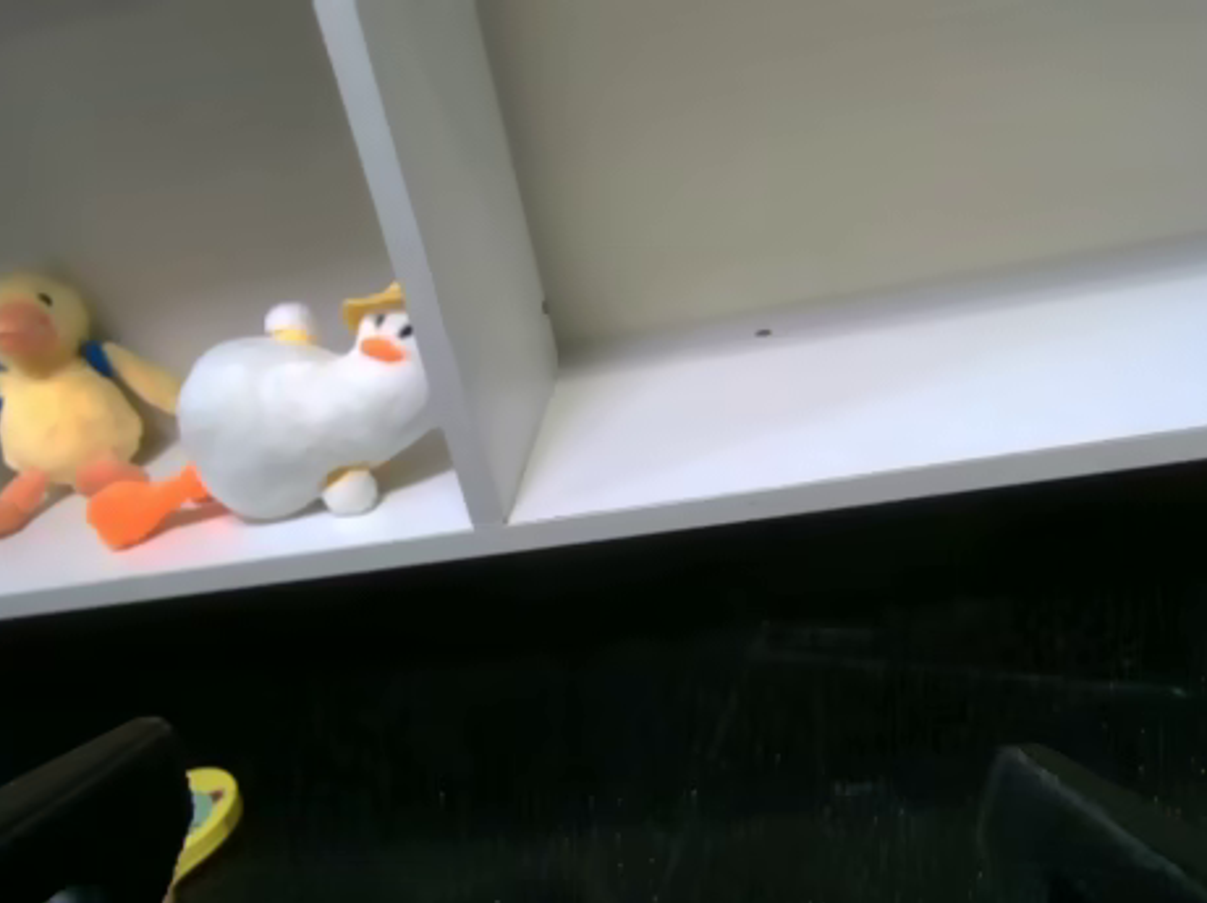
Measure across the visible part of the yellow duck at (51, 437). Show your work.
Actual size: about 11.3 cm
Edge pixels: (30, 519), (86, 306)
Apparent size = sqrt((86 - 30)^2 + (519 - 306)^2) = 220 px
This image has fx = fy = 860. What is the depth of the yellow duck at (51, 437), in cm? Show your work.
Distance from the camera = focal length * actual size / apparent size = 860 * 11.3 / 220 = 44.2 cm
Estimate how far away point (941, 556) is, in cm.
38.7
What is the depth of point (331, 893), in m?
0.30
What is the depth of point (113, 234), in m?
0.44
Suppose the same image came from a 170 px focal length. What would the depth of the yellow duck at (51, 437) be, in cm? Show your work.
Distance from the camera = focal length * actual size / apparent size = 170 * 11.3 / 220 = 8.7 cm
